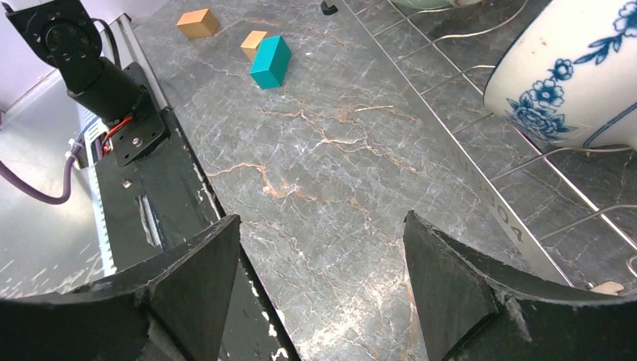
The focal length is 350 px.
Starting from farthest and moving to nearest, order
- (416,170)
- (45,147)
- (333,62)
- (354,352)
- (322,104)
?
(45,147) → (333,62) → (322,104) → (416,170) → (354,352)

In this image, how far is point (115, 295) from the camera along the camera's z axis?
6.7cm

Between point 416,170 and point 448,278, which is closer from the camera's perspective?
point 448,278

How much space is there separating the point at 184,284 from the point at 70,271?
0.35m

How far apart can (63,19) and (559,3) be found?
16.55 inches

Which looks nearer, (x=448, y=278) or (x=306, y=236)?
(x=448, y=278)

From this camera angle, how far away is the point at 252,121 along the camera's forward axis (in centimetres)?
35.8

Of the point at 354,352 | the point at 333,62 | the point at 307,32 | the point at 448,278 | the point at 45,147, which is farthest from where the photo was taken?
the point at 45,147

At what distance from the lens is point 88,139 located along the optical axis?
0.48 m

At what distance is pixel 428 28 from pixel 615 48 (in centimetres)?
23.1

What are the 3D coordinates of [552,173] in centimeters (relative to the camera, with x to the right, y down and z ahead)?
(14.8, -0.4, 21.6)

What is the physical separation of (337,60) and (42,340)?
33.7 centimetres

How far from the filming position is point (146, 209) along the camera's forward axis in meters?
0.35

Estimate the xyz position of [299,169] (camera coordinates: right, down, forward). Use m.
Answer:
(-0.016, -0.009, 0.302)

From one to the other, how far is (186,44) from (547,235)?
19.27 inches

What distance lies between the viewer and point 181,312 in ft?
0.29

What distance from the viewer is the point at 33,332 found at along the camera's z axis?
0.05m

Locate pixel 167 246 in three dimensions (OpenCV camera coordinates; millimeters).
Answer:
(-137, 60, 319)

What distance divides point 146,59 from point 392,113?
0.42 m

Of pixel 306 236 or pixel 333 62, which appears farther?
pixel 333 62

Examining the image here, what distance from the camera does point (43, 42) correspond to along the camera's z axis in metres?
0.35

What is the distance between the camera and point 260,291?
26.1cm

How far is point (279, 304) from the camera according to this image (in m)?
0.25
